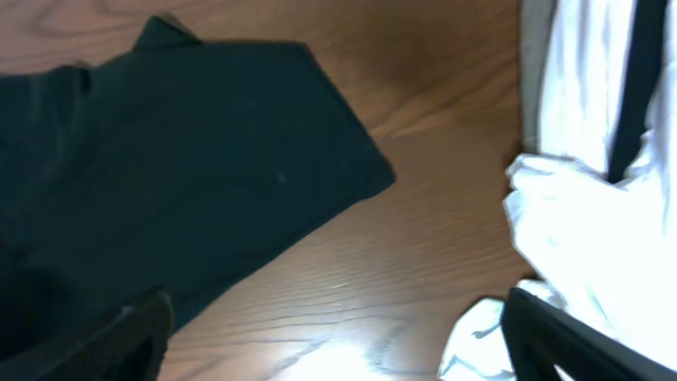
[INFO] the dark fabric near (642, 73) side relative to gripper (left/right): right
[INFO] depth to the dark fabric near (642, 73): 29.0 centimeters
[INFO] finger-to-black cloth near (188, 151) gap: 33.2 centimeters
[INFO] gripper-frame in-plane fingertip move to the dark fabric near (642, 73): right: 26.0 centimeters / up: 4.0 centimeters
